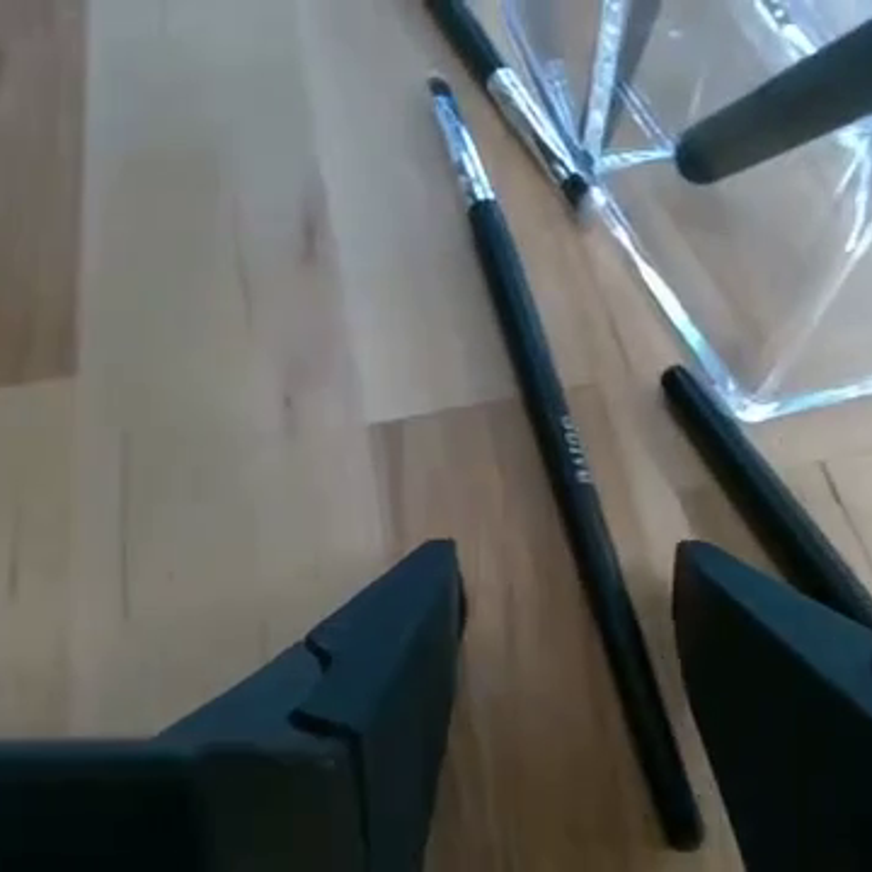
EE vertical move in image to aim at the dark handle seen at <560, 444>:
up
